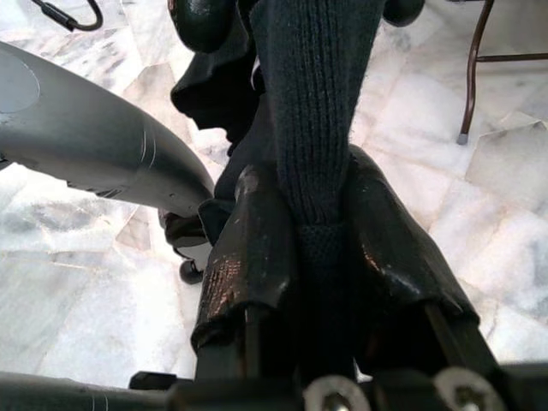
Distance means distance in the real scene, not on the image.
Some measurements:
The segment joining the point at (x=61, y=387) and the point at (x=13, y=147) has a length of 16.0 cm.
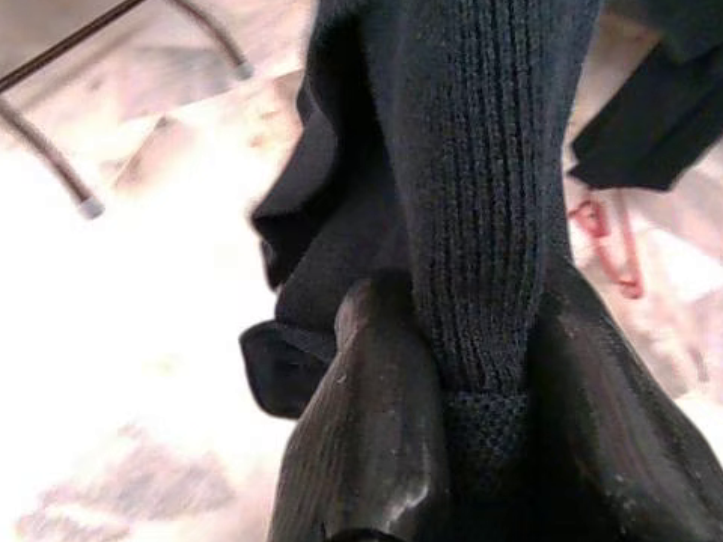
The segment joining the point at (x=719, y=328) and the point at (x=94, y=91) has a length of 113.2 cm.
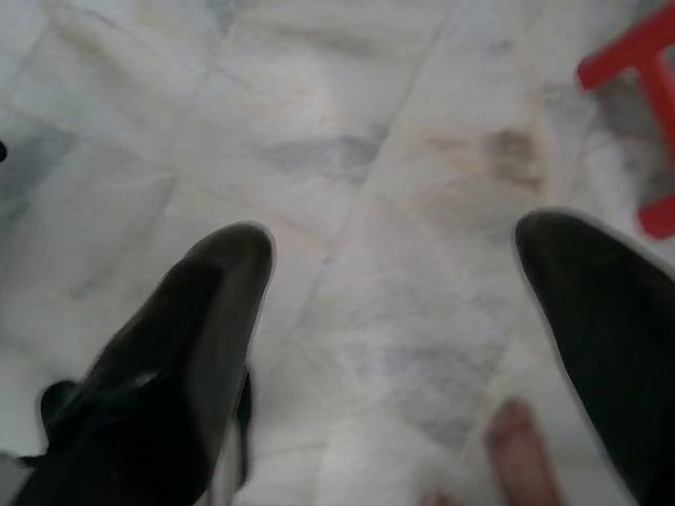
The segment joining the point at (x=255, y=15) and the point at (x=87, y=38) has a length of 26.3 cm.
